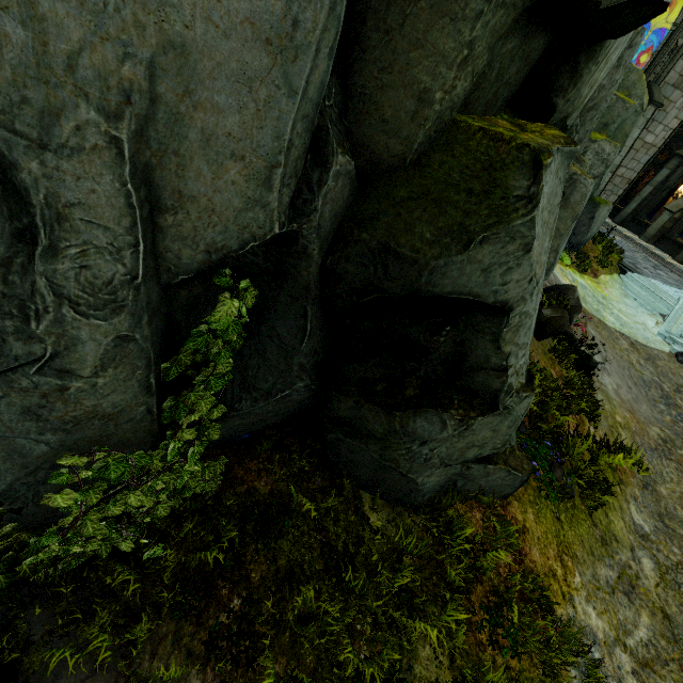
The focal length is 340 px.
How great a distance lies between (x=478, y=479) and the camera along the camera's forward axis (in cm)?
473

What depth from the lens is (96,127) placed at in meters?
1.65

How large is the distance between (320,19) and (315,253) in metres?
1.60

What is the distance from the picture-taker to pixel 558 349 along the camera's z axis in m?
7.83

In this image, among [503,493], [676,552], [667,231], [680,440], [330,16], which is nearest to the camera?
[330,16]

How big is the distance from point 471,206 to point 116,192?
2.51 metres

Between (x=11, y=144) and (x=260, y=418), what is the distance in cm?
344

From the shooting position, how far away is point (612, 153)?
1295 centimetres

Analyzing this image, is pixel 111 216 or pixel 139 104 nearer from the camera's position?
pixel 139 104

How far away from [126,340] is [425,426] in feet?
10.4

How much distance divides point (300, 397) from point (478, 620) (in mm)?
3461

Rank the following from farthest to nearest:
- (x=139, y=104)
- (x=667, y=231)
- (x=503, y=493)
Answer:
(x=667, y=231) → (x=503, y=493) → (x=139, y=104)

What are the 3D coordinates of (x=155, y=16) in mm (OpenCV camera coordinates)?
(-834, -1455, 1529)

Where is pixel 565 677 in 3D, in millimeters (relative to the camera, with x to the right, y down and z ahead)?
(2731, 4100, 4172)

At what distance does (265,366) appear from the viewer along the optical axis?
3846mm

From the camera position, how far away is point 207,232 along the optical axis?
2.38 metres

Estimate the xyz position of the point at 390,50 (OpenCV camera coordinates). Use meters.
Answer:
(0.36, -2.14, 2.52)

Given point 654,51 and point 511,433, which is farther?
point 654,51

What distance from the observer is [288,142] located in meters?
2.22

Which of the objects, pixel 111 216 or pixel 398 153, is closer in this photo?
pixel 111 216

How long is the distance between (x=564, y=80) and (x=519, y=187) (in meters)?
2.13

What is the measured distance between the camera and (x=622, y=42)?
4.32 meters

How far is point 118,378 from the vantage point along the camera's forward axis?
2500mm
